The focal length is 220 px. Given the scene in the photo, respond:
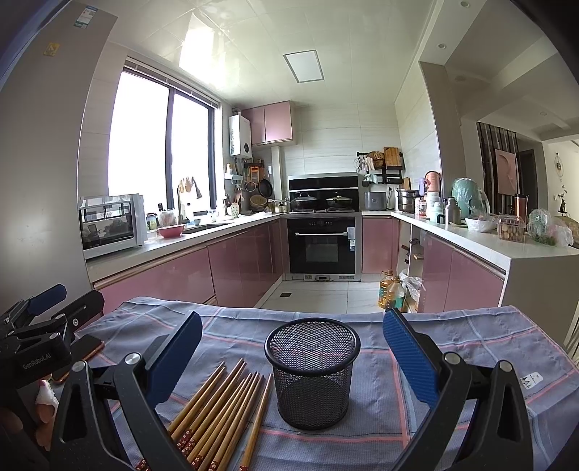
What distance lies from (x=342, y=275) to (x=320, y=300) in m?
0.52

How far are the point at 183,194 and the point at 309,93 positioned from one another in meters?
1.96

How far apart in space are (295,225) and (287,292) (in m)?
0.74

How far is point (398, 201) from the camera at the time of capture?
6.624ft

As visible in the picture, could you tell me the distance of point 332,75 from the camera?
1.77 meters

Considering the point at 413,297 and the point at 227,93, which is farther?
the point at 227,93

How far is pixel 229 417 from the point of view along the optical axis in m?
0.19

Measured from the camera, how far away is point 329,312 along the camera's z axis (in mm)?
1869

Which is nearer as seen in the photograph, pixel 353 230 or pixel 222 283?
pixel 222 283

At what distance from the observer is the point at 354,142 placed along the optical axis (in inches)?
102.86

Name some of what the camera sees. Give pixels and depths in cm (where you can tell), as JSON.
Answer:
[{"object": "empty mesh cup", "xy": [313, 370]}, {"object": "tall window", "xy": [159, 145]}, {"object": "black built-in oven", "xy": [322, 243], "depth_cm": 246.8}]

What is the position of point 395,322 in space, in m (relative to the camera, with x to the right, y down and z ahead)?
(0.050, 0.034, 0.093)

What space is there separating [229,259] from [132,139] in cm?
122.5

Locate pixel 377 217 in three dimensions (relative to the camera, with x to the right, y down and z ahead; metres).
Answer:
(0.926, -0.349, 2.231)

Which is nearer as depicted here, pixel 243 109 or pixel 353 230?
pixel 353 230

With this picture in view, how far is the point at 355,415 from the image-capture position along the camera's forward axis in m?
0.19

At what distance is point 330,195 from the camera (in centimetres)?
265.3

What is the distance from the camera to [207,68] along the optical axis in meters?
1.44
